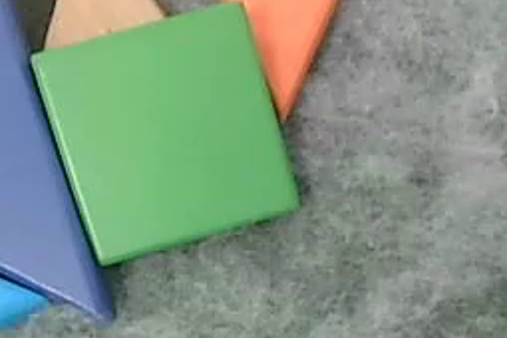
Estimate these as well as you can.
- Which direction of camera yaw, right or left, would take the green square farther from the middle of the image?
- right
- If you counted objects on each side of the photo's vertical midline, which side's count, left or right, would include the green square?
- left
